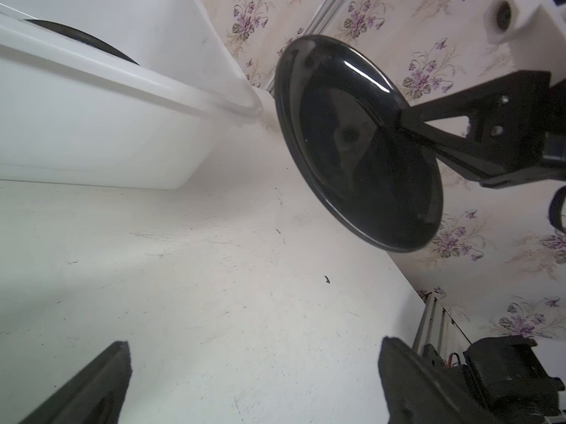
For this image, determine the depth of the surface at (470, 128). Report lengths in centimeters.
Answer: Looks like 22.3 cm.
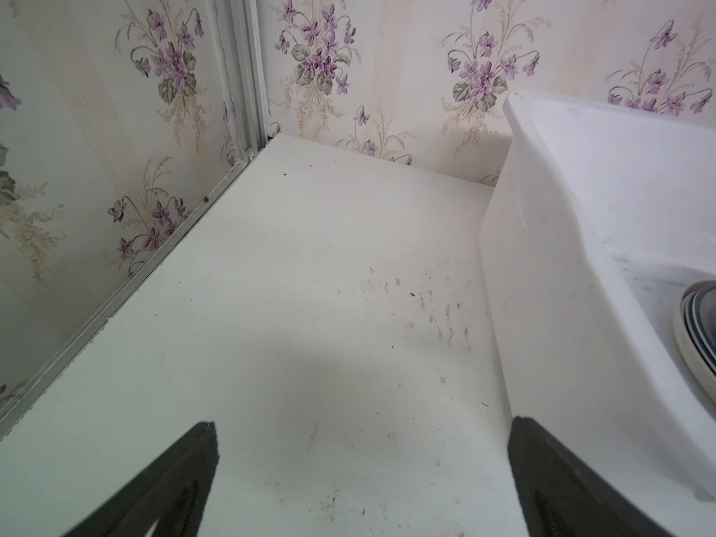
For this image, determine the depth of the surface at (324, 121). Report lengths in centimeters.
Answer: Looks like 47.3 cm.
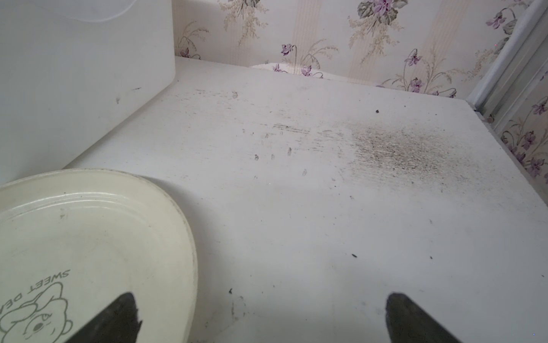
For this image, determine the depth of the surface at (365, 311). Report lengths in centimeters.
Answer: Looks like 18.4 cm.
